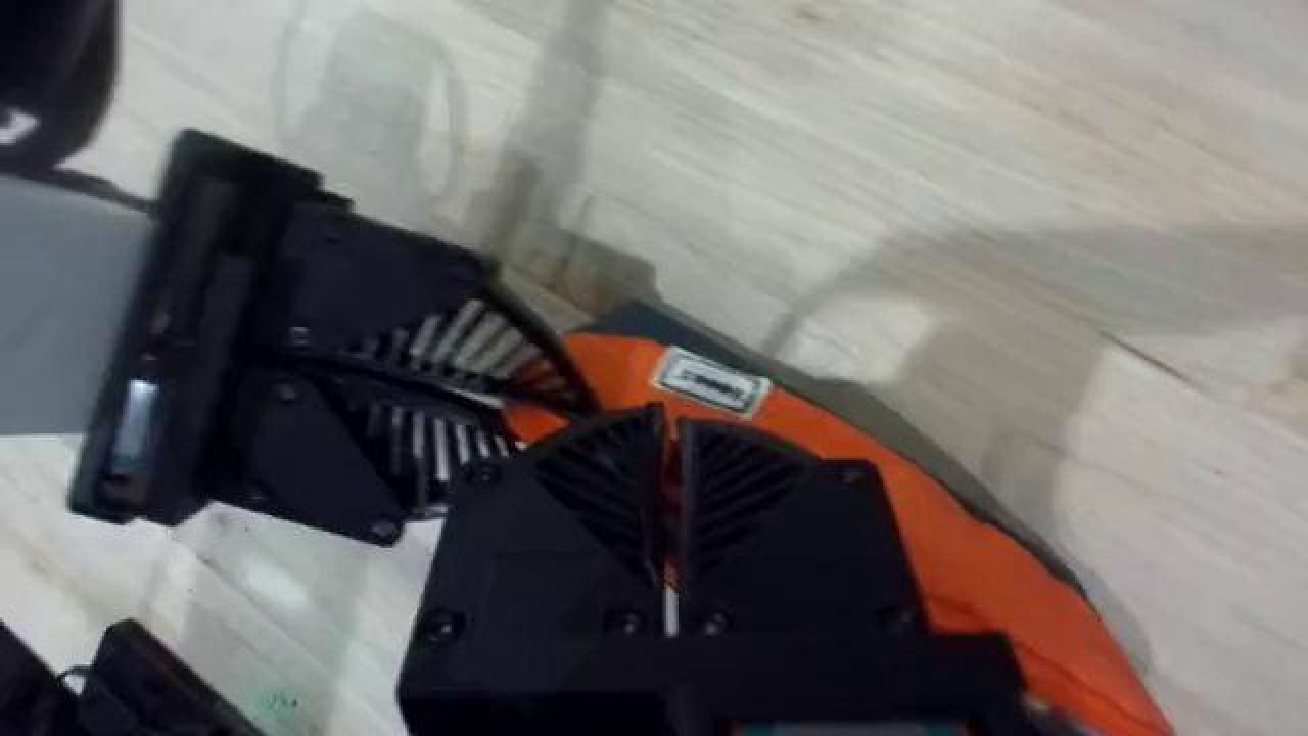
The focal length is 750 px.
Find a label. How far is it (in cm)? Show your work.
Location: (712, 383)
Opposite edges: (659, 364), (761, 400)
Size in pixels = √((761 - 659)² + (400 - 364)²) = 108 px
Real size ≈ 3.7 cm
Distance from the camera = focal length · real size / size in pixels = 750 · 3.7 / 108 = 25.7 cm
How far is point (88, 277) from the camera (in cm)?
16.8
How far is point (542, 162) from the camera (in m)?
0.33
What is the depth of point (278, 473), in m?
0.20
